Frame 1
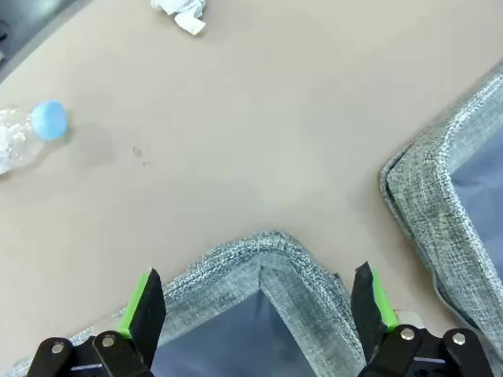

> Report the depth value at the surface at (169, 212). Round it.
25 cm
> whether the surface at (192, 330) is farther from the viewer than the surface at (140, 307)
Yes
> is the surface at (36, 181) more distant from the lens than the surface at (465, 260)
Yes
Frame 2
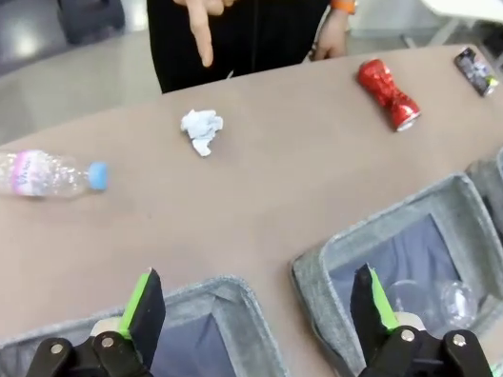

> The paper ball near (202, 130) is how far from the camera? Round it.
43 cm
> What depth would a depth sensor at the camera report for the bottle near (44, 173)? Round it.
36 cm
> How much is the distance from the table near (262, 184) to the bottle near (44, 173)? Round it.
28 cm
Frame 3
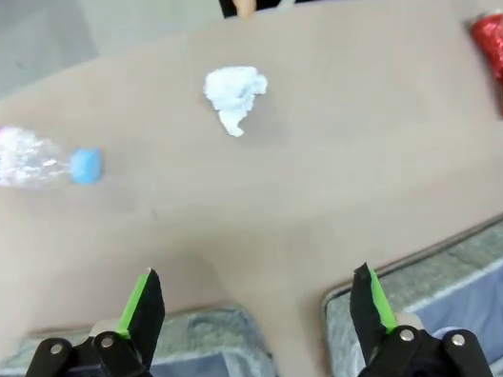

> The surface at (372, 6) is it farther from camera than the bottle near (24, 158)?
Yes
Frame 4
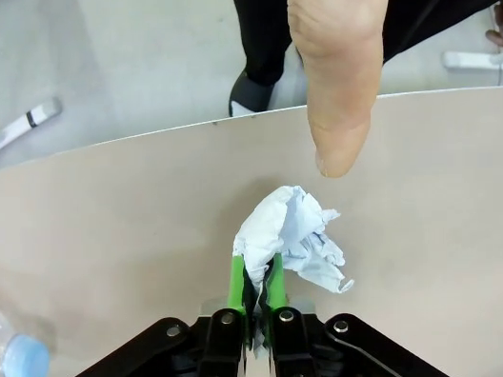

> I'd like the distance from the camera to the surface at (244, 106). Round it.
100 cm
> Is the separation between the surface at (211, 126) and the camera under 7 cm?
No
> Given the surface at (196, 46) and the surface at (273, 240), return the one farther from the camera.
The surface at (196, 46)
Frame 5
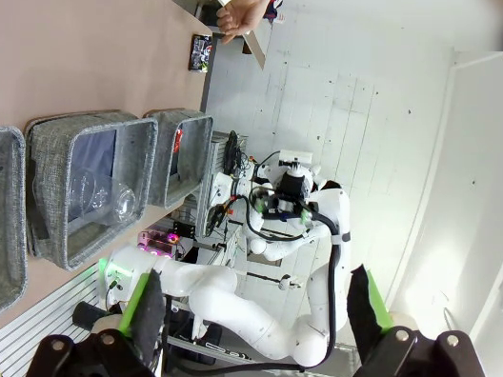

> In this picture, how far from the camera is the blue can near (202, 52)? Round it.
94 cm
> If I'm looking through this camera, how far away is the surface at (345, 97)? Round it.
333 cm
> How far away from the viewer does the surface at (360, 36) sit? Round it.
314 cm
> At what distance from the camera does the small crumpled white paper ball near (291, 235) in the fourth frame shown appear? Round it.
15 cm
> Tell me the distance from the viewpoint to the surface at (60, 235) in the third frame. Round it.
31 cm
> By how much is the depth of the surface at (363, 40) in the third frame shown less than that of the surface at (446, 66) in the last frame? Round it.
270 cm
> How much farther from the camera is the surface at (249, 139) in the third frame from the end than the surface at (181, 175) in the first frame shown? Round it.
7 cm
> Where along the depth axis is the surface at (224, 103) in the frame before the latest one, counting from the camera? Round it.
103 cm
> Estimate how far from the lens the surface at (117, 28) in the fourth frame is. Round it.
100 cm
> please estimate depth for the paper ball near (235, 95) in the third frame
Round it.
28 cm
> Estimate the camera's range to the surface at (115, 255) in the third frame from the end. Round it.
32 cm
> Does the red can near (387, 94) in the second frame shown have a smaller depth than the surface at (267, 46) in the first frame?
No
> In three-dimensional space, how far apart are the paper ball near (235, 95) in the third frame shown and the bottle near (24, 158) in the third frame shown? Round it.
20 cm
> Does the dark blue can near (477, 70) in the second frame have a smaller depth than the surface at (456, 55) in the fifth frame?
Yes
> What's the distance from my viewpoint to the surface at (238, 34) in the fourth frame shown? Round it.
102 cm
